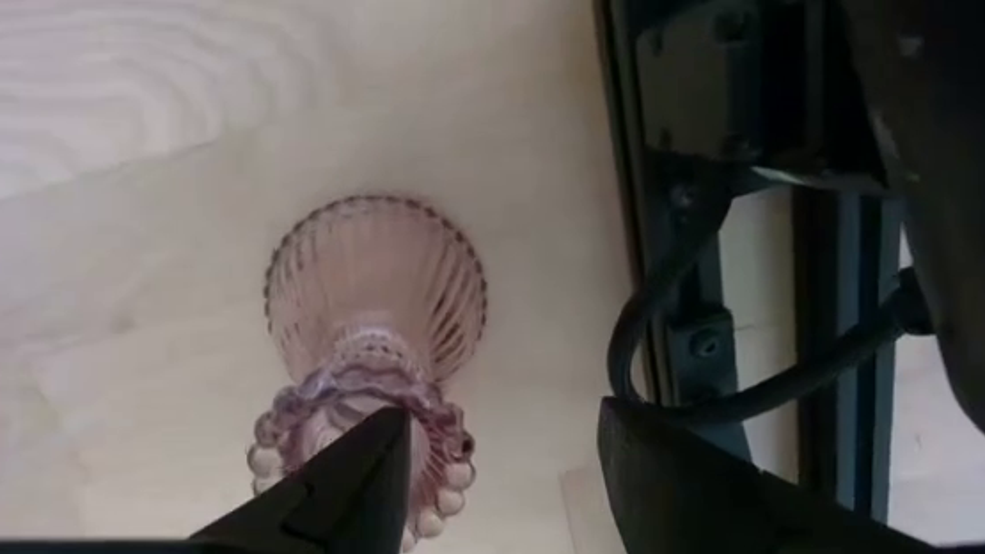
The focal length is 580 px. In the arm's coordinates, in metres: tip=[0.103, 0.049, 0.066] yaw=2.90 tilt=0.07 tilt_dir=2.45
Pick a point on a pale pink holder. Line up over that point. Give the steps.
Pale pink holder: at (377, 277)
Spot straight below the gripper: (470, 292)
Error right in the picture ~ -0.028 m
Error up in the picture ~ 0.006 m
Picture right, in the arm's axes = (cos(yaw), sin(yaw)) = (cos(2.90), sin(2.90)) = (-0.971, 0.239)
Picture up, in the arm's axes = (-sin(yaw), cos(yaw)) = (-0.239, -0.971)
Move = error right * picture right + error up * picture up = -0.028 * (-0.971, 0.239) + 0.006 * (-0.239, -0.971) = (0.026, -0.013) m
New position = tip + move = (0.103, 0.049) + (0.026, -0.013) = (0.129, 0.036) m
Distance to move = sqrt(0.026**2 + (-0.013)**2) = 0.029 m
Lined up to begin with (within 0.02 m)? 0.029 >= 0.02, so no
